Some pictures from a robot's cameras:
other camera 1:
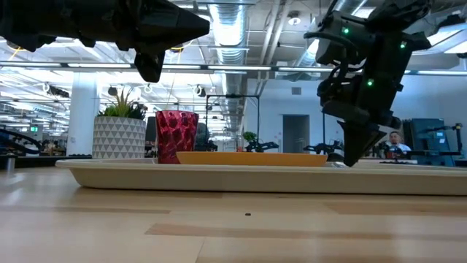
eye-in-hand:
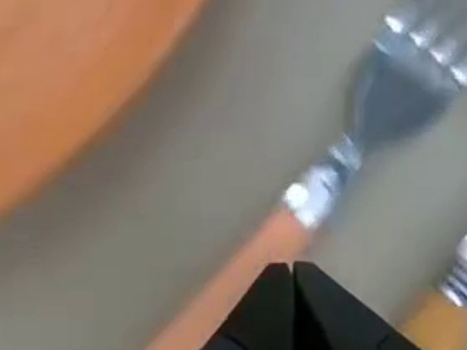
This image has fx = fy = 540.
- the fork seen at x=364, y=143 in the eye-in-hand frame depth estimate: 0.139m.
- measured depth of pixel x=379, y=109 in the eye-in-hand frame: 0.139m.
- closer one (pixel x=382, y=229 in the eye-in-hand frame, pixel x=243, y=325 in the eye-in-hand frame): Pixel x=243, y=325 in the eye-in-hand frame.
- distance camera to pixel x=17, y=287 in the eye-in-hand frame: 0.137m.
